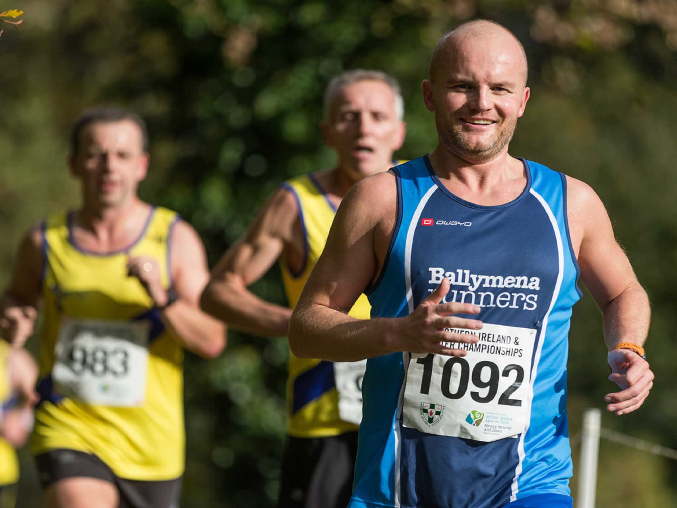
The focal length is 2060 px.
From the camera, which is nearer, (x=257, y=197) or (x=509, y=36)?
(x=509, y=36)

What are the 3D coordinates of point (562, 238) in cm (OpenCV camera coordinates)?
(64, -4, 584)

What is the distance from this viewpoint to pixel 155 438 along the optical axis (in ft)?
33.8

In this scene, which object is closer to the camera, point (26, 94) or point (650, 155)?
point (650, 155)

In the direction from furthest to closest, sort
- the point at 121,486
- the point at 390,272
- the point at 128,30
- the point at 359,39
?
the point at 128,30 > the point at 359,39 > the point at 121,486 > the point at 390,272

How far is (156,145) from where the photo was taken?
60.1 feet

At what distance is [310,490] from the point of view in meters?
8.97

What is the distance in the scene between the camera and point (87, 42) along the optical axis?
26.1 meters

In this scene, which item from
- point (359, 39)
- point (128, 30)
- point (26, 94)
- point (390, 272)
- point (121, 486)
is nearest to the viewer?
point (390, 272)

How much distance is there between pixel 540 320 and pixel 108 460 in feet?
14.8

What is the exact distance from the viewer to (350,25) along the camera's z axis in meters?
16.5

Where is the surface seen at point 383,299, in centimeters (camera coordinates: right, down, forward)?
(13, 13, 598)

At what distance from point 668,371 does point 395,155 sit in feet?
18.4

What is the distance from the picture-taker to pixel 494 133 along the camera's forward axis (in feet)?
19.6

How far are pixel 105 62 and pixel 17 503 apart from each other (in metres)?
5.44

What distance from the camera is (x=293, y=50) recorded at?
1684 cm

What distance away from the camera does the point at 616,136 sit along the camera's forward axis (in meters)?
24.2

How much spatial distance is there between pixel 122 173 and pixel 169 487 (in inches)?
64.0

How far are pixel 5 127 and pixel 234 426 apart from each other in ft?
40.2

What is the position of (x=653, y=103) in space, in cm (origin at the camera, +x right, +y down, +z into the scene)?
(371, -177, 2427)

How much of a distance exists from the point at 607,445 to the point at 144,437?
8728mm

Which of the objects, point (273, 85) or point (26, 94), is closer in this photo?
point (273, 85)

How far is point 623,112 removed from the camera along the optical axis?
2498cm
